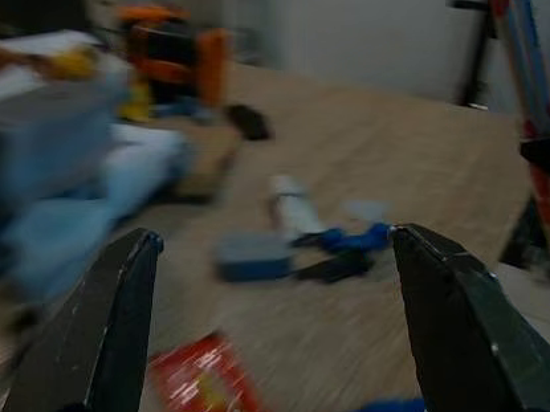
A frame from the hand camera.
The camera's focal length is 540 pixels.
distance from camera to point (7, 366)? 24.3 centimetres
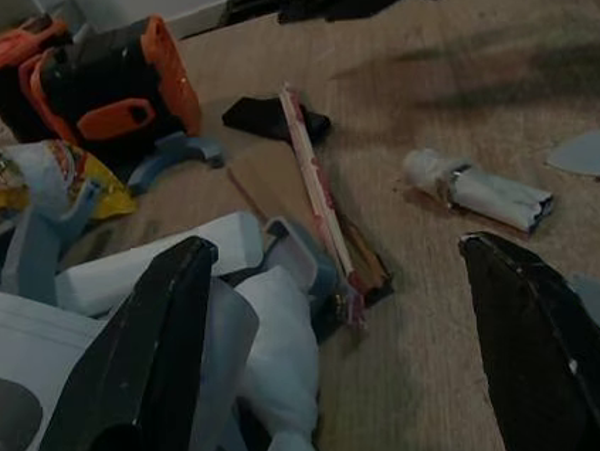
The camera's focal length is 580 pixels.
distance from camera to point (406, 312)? 24.1 centimetres
